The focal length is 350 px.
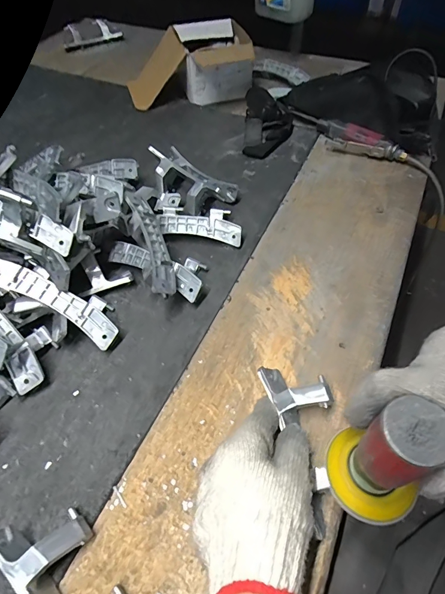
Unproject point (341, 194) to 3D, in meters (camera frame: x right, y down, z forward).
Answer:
(0.195, -0.166, 0.566)

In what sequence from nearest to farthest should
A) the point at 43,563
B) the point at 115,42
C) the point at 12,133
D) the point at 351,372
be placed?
the point at 43,563
the point at 351,372
the point at 12,133
the point at 115,42

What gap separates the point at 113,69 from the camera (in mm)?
877

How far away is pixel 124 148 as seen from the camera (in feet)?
2.203

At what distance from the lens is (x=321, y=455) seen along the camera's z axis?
1.080ft

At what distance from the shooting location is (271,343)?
409 mm

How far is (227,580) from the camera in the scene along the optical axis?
0.215 metres

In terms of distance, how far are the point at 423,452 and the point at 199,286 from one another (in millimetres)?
295

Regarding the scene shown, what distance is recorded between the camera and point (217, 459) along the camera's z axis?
0.885 feet

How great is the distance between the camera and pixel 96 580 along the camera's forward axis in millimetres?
292

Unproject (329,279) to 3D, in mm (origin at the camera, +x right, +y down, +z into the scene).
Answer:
(142, -23, 458)

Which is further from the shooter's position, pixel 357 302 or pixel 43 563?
pixel 357 302

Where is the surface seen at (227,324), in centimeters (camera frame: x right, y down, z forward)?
(0.8, 3.4, 42.9)

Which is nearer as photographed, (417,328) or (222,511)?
(222,511)

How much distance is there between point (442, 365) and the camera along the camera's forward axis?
0.212 m

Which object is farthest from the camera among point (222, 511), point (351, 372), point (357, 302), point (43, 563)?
point (357, 302)

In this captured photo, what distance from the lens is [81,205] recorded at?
0.415 metres

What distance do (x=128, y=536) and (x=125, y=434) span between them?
8.6cm

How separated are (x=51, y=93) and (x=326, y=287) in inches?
28.61

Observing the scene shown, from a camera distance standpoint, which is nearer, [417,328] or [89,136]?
[89,136]

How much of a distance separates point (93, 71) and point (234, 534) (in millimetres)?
990

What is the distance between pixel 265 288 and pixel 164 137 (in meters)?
0.403

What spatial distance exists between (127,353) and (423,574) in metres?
0.371
